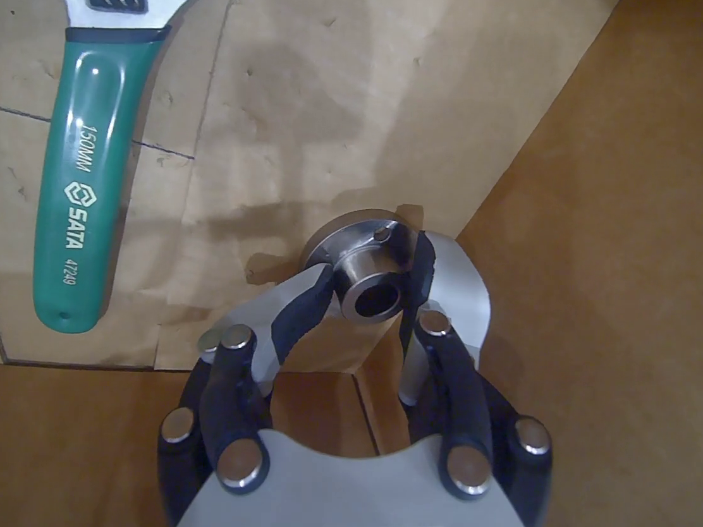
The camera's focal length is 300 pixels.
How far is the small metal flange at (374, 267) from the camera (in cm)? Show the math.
True size: about 4.0 cm
Edges: (333, 220), (401, 298)
Size in pixels = sqrt((401 - 333)^2 + (298 - 220)^2) = 103 px
Depth = focal length * true size / size in pixels = 300 * 4.0 / 103 = 11.7 cm
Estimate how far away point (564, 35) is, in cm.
9.3
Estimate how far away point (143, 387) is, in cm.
13.8
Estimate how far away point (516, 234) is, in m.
0.118
